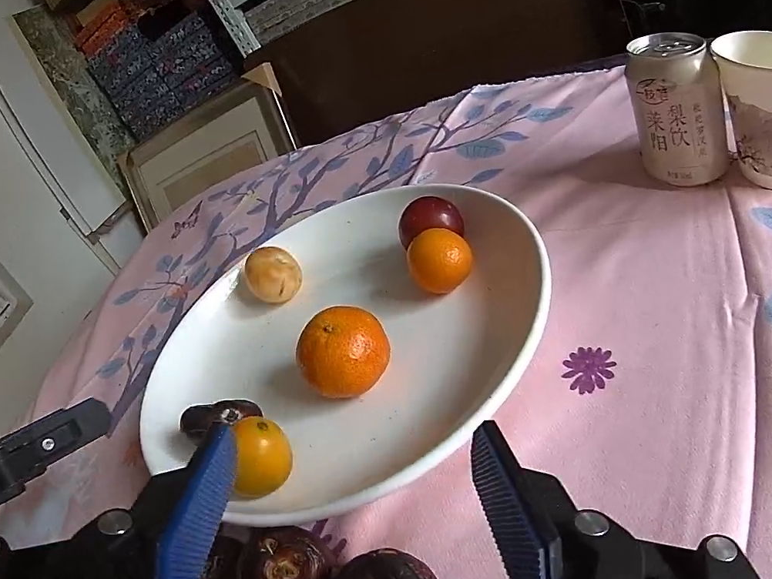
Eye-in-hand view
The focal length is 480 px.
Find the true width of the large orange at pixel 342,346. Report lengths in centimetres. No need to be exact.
Close to 4 centimetres.
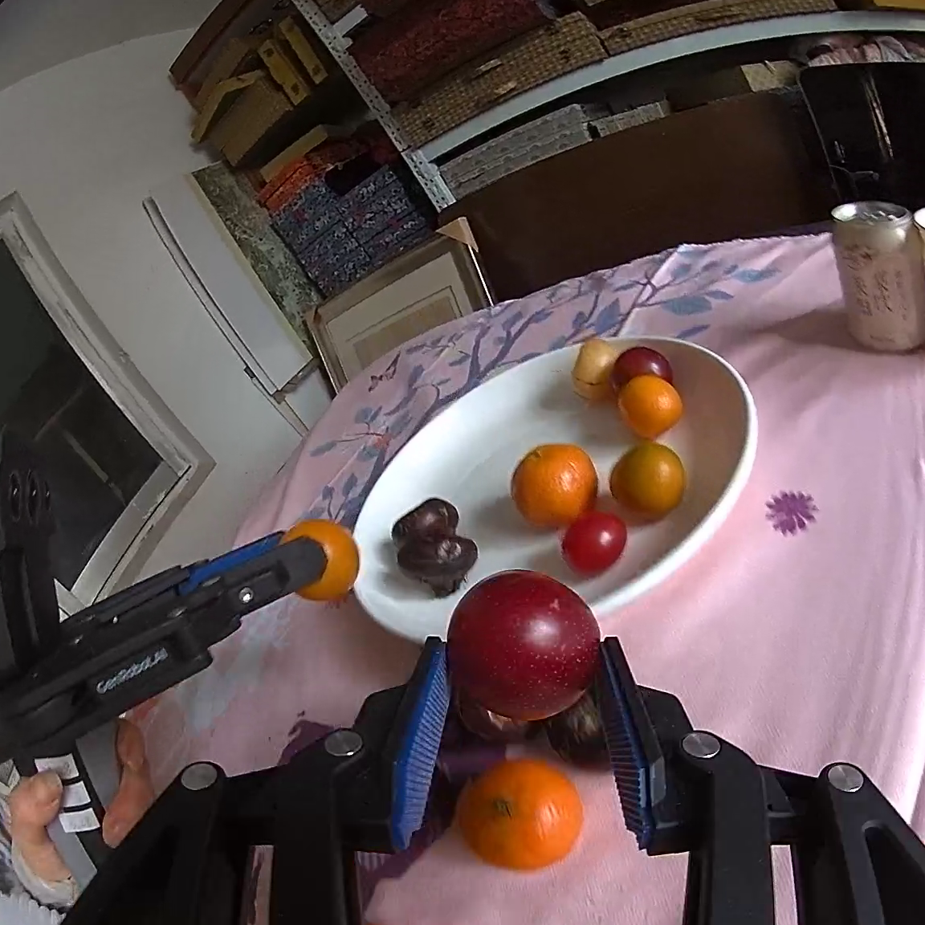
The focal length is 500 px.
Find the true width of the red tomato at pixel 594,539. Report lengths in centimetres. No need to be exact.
Close to 3 centimetres.
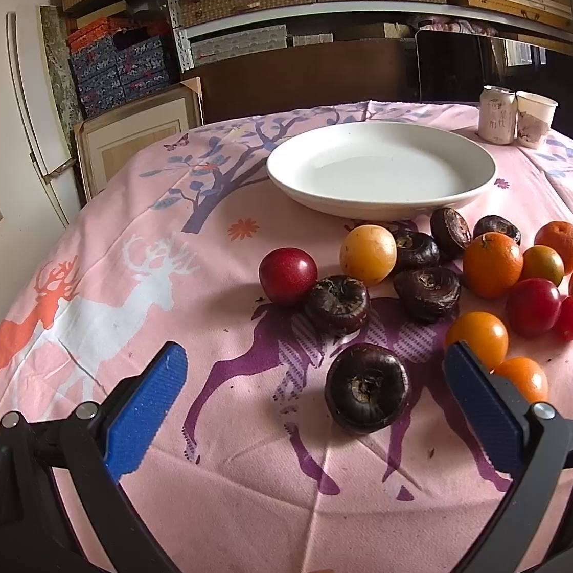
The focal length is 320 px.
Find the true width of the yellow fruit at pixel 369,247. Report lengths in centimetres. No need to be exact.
Close to 4 centimetres.
